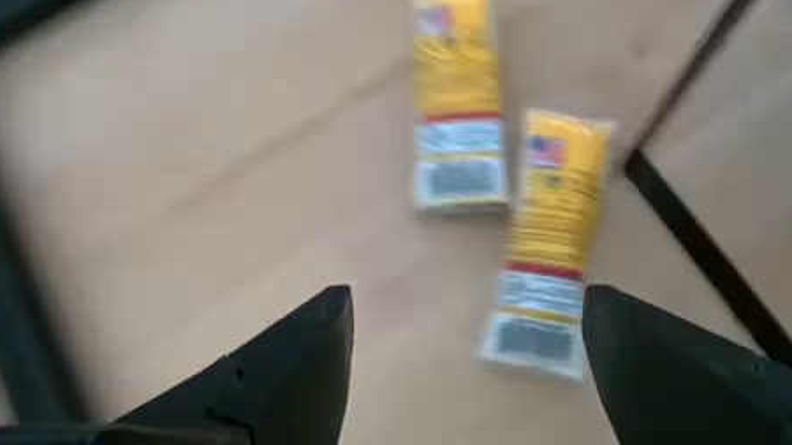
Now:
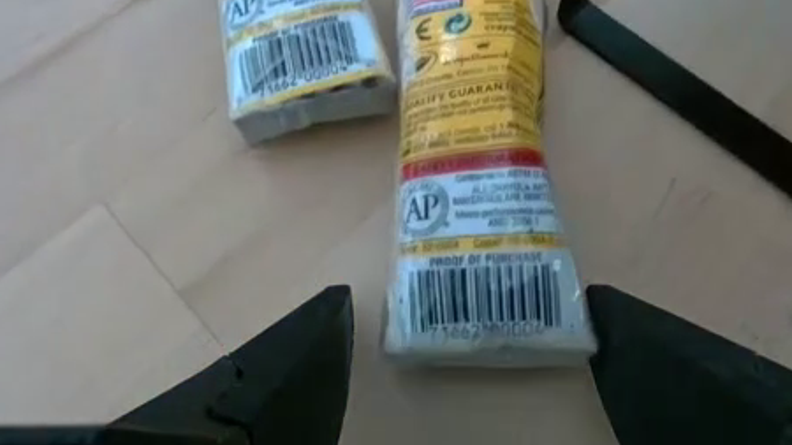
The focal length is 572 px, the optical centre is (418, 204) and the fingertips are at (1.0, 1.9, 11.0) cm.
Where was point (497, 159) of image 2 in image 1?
[557, 272]
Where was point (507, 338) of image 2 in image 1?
[543, 364]
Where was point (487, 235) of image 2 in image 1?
[542, 312]
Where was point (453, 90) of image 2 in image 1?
[542, 225]
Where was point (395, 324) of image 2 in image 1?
[487, 345]
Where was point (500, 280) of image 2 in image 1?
[544, 336]
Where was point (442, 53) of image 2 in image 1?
[541, 200]
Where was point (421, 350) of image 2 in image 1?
[498, 360]
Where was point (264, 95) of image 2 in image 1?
[437, 199]
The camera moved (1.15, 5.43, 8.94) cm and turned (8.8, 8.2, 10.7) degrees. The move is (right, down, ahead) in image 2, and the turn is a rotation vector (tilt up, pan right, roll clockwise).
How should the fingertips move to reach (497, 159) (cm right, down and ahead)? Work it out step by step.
Same point in image 1: (557, 272)
Lens distortion: small
Without the rotation = (557, 272) rotated by (-8.8, -8.2, -10.7) degrees = (494, 340)
Disparity in y = 340 − 159 = 181 px
Pixels from centre = 340 − 204 = 136 px
Depth = (focal length × move down − pixels from centre × move ahead) ÷ disparity = (572 × 5.43 − 136 × 8.94) ÷ 181 = (3105.96 − 1215.84) ÷ 181 = 1890.12 ÷ 181 = 10.4 cm
Right of the camera = (x − centre x) × depth ÷ focal length = (497 − 418) × 10.4 ÷ 572 = 1.4 cm
Down from the camera = (y − centre y) × depth ÷ focal length = (159 − 204) × 10.4 ÷ 572 = -0.8 cm
Offset = (right, down, depth) − fingertips = (1.4, -0.8, 10.4) − (1.0, 1.9, 11.0) = (0.4, -2.7, -0.6) cm
Between the fingers? no
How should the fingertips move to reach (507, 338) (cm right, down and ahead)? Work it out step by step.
Same point in image 1: (543, 364)
Lens distortion: small
Without the rotation = (543, 364) rotated by (-8.8, -8.2, -10.7) degrees = (500, 438)
Disparity in y = 438 − 338 = 100 px
Pixels from centre = 438 − 204 = 234 px
Depth = (focal length × move down − pixels from centre × move ahead) ÷ disparity = (572 × 5.43 − 234 × 8.94) ÷ 100 = (3105.96 − 2091.96) ÷ 100 = 1014 ÷ 100 = 10.1 cm
Right of the camera = (x − centre x) × depth ÷ focal length = (507 − 418) × 10.1 ÷ 572 = 1.6 cm
Down from the camera = (y − centre y) × depth ÷ focal length = (338 − 204) × 10.1 ÷ 572 = 2.4 cm
Offset = (right, down, depth) − fingertips = (1.6, 2.4, 10.1) − (1.0, 1.9, 11.0) = (0.6, 0.5, -0.9) cm
Between the fingers? yes
